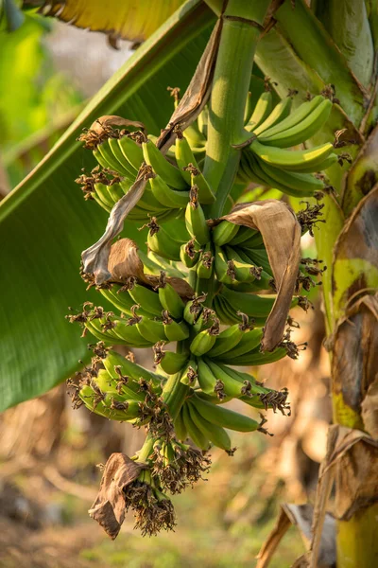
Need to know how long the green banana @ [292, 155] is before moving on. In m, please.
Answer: 0.13
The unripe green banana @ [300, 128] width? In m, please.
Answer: 0.03
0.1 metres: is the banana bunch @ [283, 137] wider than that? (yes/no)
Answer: yes
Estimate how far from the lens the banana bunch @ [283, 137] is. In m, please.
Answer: 1.74
